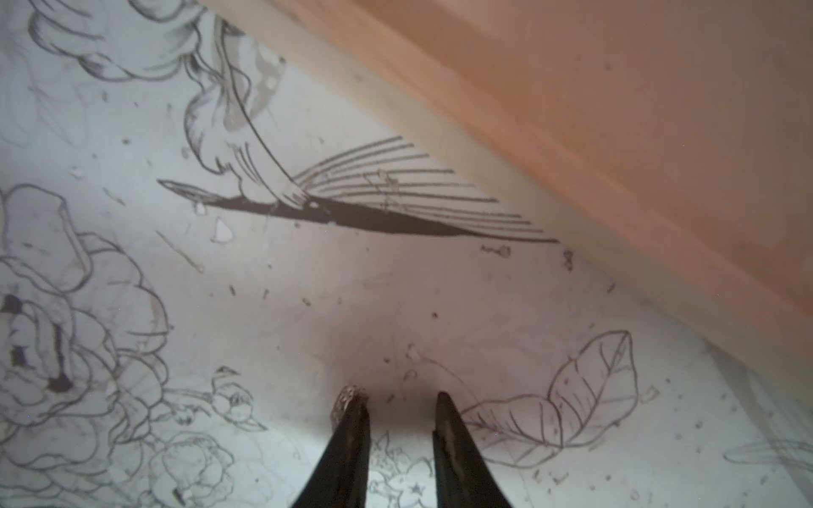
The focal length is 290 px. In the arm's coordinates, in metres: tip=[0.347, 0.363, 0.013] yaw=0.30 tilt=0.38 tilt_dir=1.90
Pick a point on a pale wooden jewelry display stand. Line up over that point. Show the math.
Pale wooden jewelry display stand: at (615, 110)
Spot straight below the gripper: (401, 406)
Error right in the image ≈ 0.064 m
Error up in the image ≈ 0.090 m
Image right, in the arm's axes = (cos(yaw), sin(yaw)) = (cos(0.30), sin(0.30)) = (0.955, 0.296)
Image up, in the arm's axes = (-sin(yaw), cos(yaw)) = (-0.296, 0.955)
Move = error right * image right + error up * image up = 0.064 * (0.955, 0.296) + 0.090 * (-0.296, 0.955) = (0.034, 0.105) m
New position = tip + move = (0.347, 0.363) + (0.034, 0.105) = (0.381, 0.468) m
Distance to move = sqrt(0.034^2 + 0.105^2) = 0.110 m
Lined up to begin with (within 0.02 m)? 0.110 >= 0.02, so no
